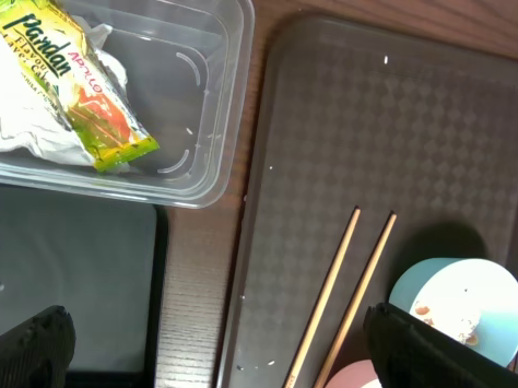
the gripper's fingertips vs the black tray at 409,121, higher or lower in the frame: Lower
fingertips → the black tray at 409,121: 316 mm
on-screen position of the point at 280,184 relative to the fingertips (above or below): Above
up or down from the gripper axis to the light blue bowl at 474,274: Down
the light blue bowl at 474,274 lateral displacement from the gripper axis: Right by 241 mm
